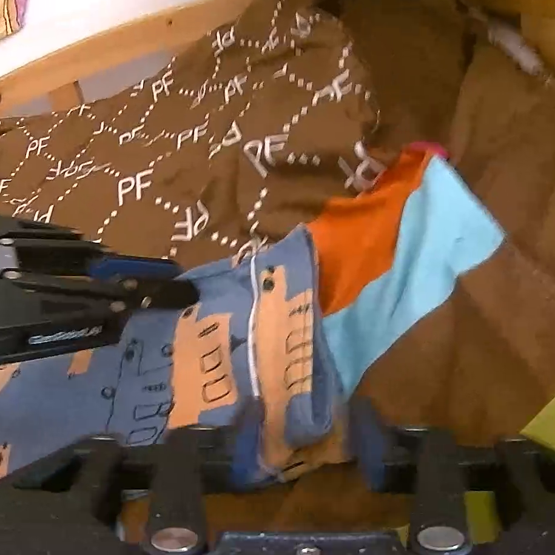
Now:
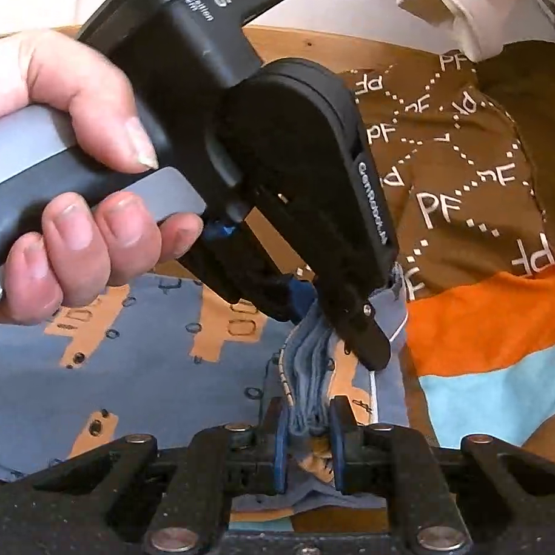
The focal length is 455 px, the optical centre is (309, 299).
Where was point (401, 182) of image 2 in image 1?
[239, 136]
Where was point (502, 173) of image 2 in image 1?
[339, 85]
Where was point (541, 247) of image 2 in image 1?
[360, 159]
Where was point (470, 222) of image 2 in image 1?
[291, 158]
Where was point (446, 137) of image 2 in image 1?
[283, 70]
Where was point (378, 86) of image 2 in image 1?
[230, 39]
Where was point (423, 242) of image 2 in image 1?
[262, 193]
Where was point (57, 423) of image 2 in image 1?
out of view
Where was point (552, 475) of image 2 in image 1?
on the gripper
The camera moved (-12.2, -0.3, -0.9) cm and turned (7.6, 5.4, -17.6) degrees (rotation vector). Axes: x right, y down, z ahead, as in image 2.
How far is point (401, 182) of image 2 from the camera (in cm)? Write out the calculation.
Match in image 1: (239, 136)
Lens distortion: too large to triangulate
Depth by eye: about 34.1 cm
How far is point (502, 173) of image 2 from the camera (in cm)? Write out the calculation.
Match in image 1: (339, 85)
Lens distortion: too large to triangulate
Depth by eye: about 32.8 cm
